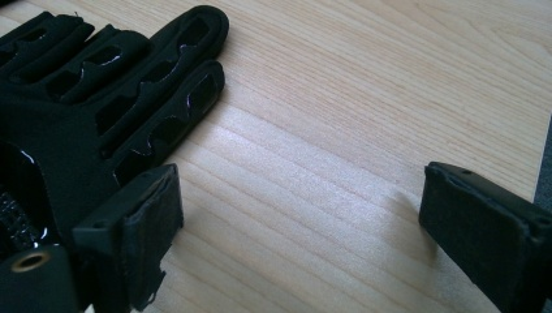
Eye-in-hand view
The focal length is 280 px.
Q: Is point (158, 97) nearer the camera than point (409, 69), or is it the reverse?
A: The closer one is point (158, 97).
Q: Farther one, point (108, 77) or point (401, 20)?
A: Looks like point (401, 20).
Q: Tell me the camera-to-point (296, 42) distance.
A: About 141 millimeters from the camera.
